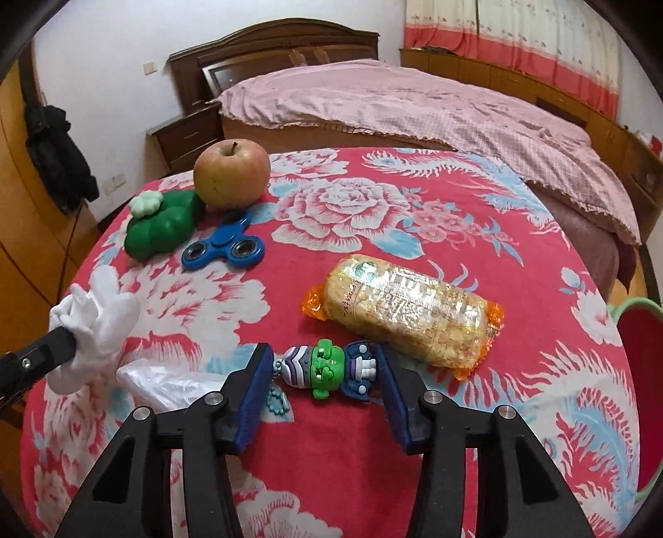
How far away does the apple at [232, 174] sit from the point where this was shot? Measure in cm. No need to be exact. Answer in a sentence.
The apple at [232, 174] is at a depth of 18 centimeters.
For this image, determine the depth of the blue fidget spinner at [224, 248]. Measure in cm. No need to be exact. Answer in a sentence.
The blue fidget spinner at [224, 248] lies at roughly 18 centimeters from the camera.
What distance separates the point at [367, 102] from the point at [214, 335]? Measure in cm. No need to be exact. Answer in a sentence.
Measured point to point, the point at [367, 102] and the point at [214, 335] are 88 centimeters apart.
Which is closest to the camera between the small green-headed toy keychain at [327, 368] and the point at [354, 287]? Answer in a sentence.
In the comparison between the small green-headed toy keychain at [327, 368] and the point at [354, 287], the closer to the camera is the small green-headed toy keychain at [327, 368].
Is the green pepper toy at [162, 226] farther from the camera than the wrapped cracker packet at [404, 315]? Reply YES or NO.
YES
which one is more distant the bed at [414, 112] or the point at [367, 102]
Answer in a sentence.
When the bed at [414, 112] and the point at [367, 102] are compared by camera distance, the farther is the point at [367, 102].
